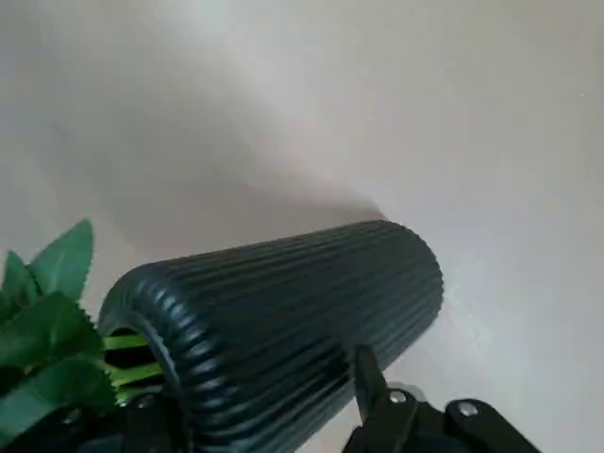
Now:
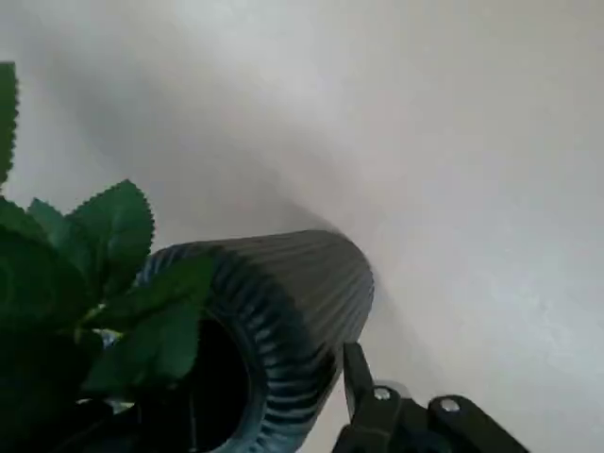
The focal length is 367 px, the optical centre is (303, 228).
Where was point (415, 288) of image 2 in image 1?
hidden
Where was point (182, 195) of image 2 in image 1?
[134, 166]
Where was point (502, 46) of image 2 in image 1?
[465, 67]
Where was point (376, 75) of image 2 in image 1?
[348, 73]
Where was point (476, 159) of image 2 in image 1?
[430, 169]
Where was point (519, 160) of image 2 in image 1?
[467, 175]
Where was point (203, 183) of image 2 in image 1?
[159, 156]
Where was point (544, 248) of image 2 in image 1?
[478, 256]
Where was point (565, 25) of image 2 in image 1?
[519, 59]
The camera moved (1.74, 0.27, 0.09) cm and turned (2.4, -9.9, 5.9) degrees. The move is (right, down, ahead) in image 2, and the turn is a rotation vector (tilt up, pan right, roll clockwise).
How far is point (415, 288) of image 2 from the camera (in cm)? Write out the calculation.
Match in image 1: hidden, so can't triangulate
Estimated depth ≈ 29.8 cm
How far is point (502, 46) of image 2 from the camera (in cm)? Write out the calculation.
Match in image 1: (465, 67)
Lens distortion: small
Without the rotation = (465, 67) rotated by (-2.4, 9.9, -5.9) degrees = (525, 51)
Disparity in x = 525 - 502 = 23 px
Pixels from centre = 525 - 303 = 222 px
Depth = (focal length * move right - pixels from centre * move ahead) / disparity = (367 * 1.74 - 222 * 0.09) / 23 = (638.58 - 19.98) / 23 = 618.6 / 23 = 26.9 cm
